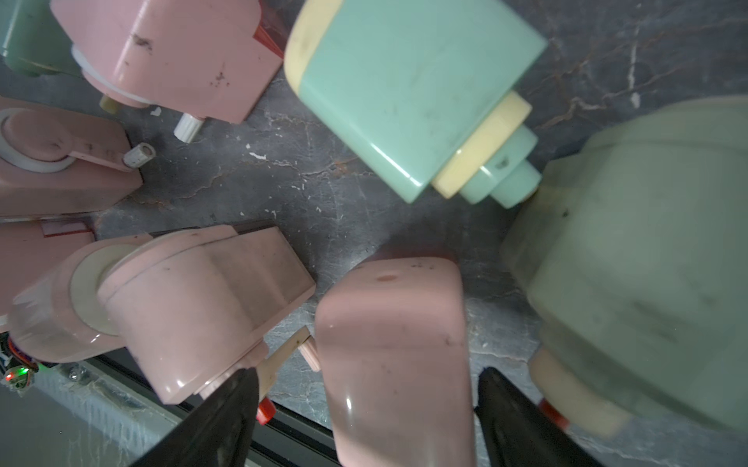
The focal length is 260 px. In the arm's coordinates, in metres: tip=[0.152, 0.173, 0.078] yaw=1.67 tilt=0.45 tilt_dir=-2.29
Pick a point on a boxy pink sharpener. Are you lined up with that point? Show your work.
Boxy pink sharpener: at (393, 344)
Spot straight below the gripper: (367, 381)
Gap right in the picture ≈ 0.011 m
Gap up in the picture ≈ 0.018 m
Picture right, in the arm's axes = (cos(yaw), sin(yaw)) = (cos(1.67), sin(1.67)) = (-0.099, 0.995)
Picture up, in the arm's axes = (-sin(yaw), cos(yaw)) = (-0.995, -0.099)
Move = gap right * picture right + gap up * picture up = 0.011 * (-0.099, 0.995) + 0.018 * (-0.995, -0.099) = (-0.019, 0.009) m
Goal = tip + move = (0.152, 0.173) + (-0.019, 0.009) = (0.133, 0.182) m
Length of the move = sqrt((-0.019)^2 + 0.009^2) = 0.021 m
Lined up (within 0.02 m)? 0.021 >= 0.02, so no
